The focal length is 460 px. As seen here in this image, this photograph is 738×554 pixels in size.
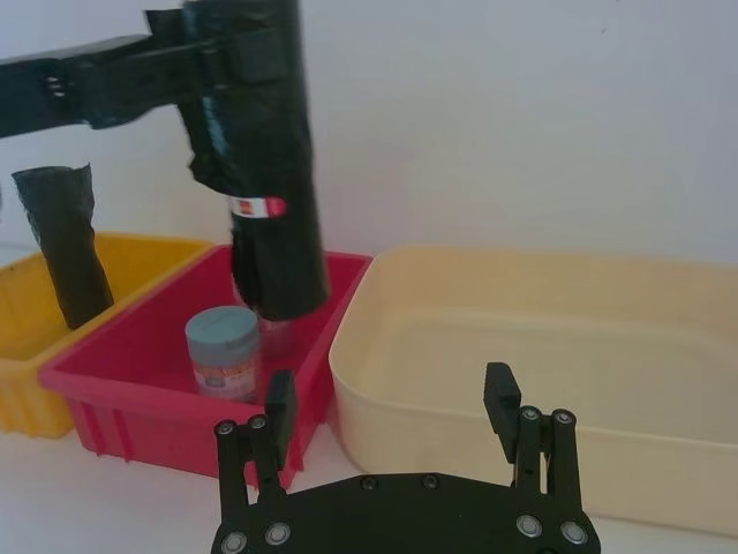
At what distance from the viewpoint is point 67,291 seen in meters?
0.380

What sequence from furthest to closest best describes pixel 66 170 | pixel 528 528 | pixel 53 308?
pixel 53 308 → pixel 66 170 → pixel 528 528

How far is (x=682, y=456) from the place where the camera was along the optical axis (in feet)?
0.742

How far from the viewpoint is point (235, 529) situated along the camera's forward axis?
0.101m

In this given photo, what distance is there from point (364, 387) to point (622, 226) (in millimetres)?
281

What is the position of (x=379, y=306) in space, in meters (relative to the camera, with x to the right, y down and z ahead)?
(0.014, 0.027, 0.417)

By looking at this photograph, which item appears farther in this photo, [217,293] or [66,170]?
[217,293]

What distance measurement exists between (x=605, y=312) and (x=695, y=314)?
0.240 feet

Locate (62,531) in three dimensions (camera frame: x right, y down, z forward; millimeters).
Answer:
(-183, 154, 274)

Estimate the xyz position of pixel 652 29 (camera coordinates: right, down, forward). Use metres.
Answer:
(0.225, -0.194, 0.351)

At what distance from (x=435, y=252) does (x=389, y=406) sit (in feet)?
0.683

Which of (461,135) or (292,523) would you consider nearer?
(292,523)

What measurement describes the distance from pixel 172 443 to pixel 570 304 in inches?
13.73

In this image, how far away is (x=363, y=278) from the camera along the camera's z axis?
365mm

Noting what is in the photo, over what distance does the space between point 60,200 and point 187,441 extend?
21.5 centimetres

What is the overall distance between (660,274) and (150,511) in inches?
17.14

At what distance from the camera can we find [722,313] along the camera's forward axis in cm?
39.0

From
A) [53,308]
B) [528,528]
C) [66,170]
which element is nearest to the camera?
[528,528]

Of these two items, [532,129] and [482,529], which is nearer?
[482,529]

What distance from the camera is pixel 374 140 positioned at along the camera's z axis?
44.9 centimetres

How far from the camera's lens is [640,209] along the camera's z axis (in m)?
0.410

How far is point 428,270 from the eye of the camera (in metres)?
0.429

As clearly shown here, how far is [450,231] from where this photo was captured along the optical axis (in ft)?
1.532
